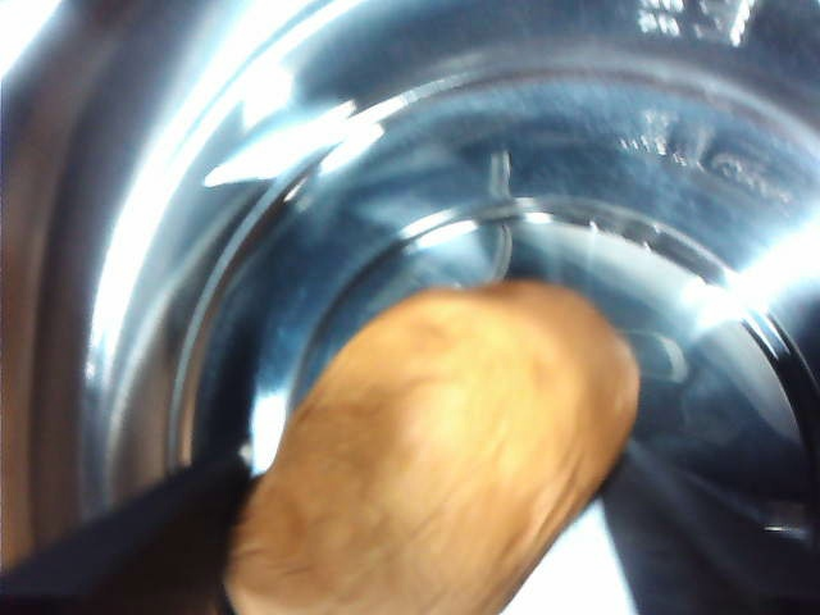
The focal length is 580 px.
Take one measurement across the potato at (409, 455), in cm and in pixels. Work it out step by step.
True span: about 4.8 cm
Edge pixels: (314, 385), (543, 554)
Span in pixels = sqrt((543 - 314)^2 + (554 - 385)^2) = 285 px
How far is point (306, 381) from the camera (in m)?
0.16
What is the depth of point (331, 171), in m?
0.14
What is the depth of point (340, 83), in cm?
12.8
